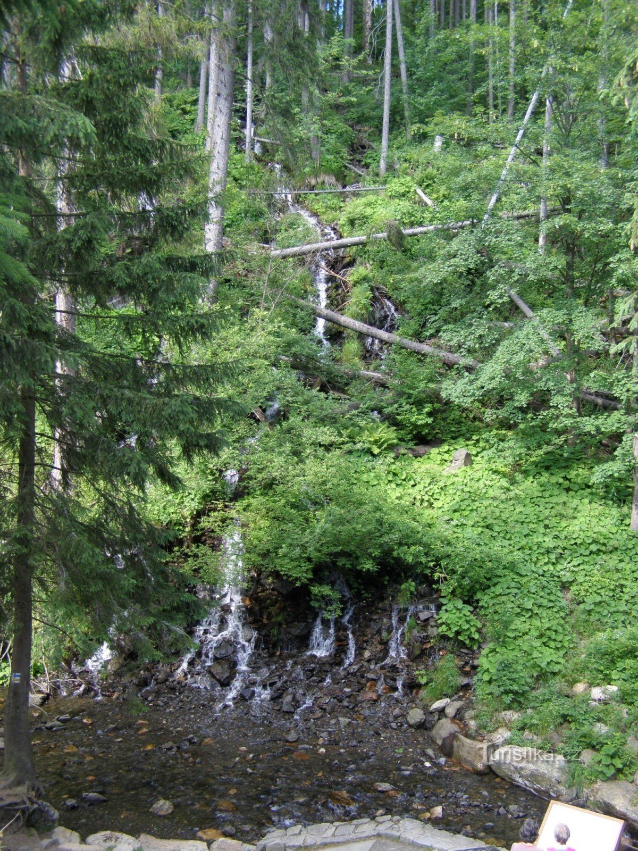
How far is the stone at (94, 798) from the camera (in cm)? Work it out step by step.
Endpoints: (82, 799), (108, 799)
Physical size ~ 29.9 cm
Apparent size = 108 - 82 = 26 px
Focal length ~ 650 px
Distance = focal length * physical size / apparent size = 650 * 29.9 / 26 = 747.5 cm
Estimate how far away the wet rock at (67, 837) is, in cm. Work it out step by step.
Endpoints: (49, 836), (79, 834)
Physical size ~ 29.2 cm
Apparent size = sqrt((79 - 49)**2 + (836 - 834)**2) = 30 px
Distance = focal length * physical size / apparent size = 650 * 29.2 / 30 = 632.7 cm
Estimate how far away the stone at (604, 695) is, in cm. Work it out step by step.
Endpoints: (590, 695), (618, 692)
Physical size ~ 36.6 cm
Apparent size = sqrt((618 - 590)**2 + (695 - 692)**2) = 28 px
Distance = focal length * physical size / apparent size = 650 * 36.6 / 28 = 849.6 cm
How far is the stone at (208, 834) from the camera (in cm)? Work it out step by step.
Endpoints: (196, 836), (222, 833)
Physical size ~ 28.2 cm
Apparent size = sqrt((222 - 196)**2 + (836 - 833)**2) = 26 px
Distance = focal length * physical size / apparent size = 650 * 28.2 / 26 = 705.0 cm
